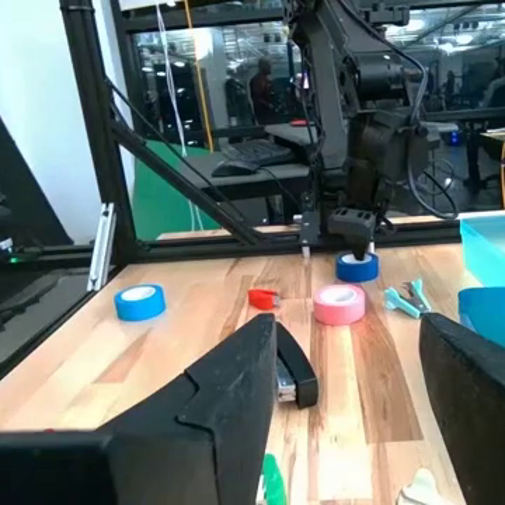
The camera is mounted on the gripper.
Looking through the back of a transparency of this image, is the blue roll seen at (139,300) on the right or left of the pink roll seen at (341,296)?
a: right
b: left
a
Were the pink roll seen at (341,296) and the blue roll seen at (139,300) swapped, would the camera then see the pink roll seen at (341,296) to the right or left of the blue roll seen at (139,300)?
a: right
b: left
b
